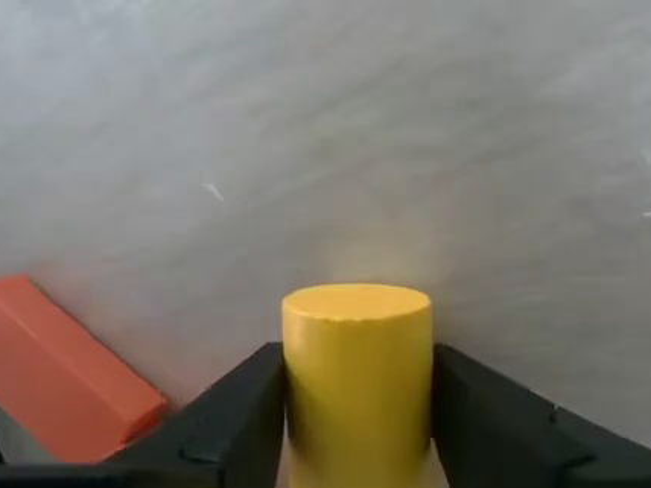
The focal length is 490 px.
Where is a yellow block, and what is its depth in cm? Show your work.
Location: (358, 339)
Opposite edges: (289, 415), (428, 415)
Span in pixels = 428 - 289 = 139 px
True span: about 2.6 cm
Distance = focal length * true span / span in pixels = 490 * 2.6 / 139 = 9.2 cm
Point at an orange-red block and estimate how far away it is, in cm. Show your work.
Location: (26, 354)
Opposite edges: (13, 415), (86, 330)
Span in pixels = sqrt((86 - 13)^2 + (415 - 330)^2) = 112 px
True span: about 2.9 cm
Distance = focal length * true span / span in pixels = 490 * 2.9 / 112 = 12.7 cm
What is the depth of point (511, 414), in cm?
7.2
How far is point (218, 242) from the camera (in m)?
0.13
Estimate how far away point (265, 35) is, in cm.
11.2
